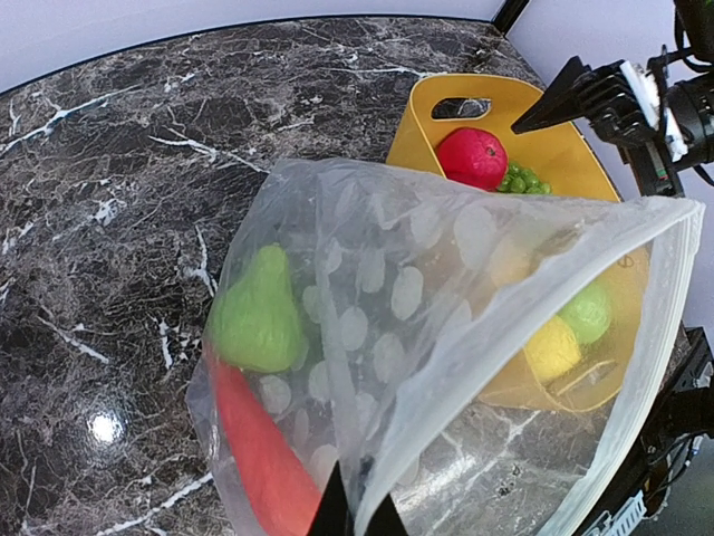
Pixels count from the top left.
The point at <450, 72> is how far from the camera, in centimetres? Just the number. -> 50.7
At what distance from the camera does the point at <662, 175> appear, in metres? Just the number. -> 0.171
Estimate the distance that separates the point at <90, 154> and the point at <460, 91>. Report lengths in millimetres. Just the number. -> 384
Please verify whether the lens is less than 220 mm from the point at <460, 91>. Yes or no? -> No.
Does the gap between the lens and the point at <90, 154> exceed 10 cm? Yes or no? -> Yes.
